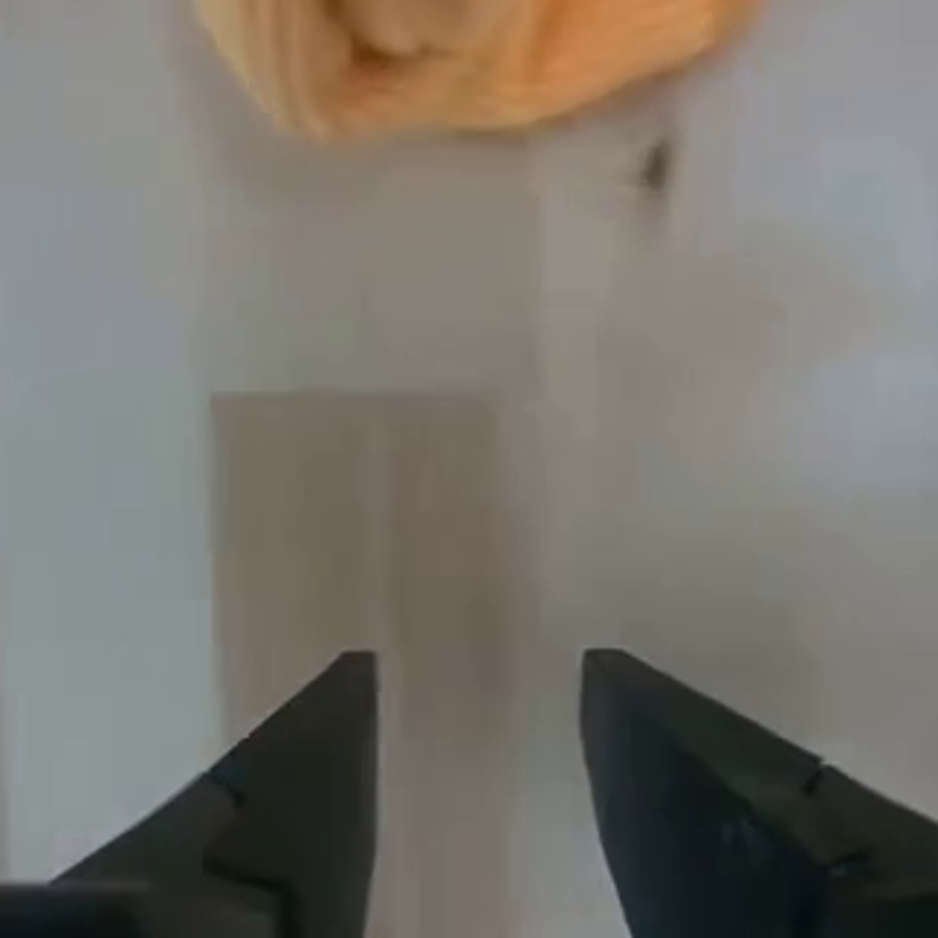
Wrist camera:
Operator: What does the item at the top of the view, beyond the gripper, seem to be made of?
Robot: Fabric or another soft, fibrous material
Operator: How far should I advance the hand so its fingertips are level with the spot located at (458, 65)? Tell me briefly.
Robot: About 1.0 inches, forward only.
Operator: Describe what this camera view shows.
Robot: Two dark gripper fingers reach in from the bottom corners over a pale greyish surface with a browner patch in it. A folded or bunched orange item is partly visible at the top edge, with a small dark spot just below and to the right of it. The picture is blurry.
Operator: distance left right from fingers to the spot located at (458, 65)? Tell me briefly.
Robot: About 0.1 inches to the left.
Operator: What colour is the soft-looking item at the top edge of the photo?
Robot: Light orange
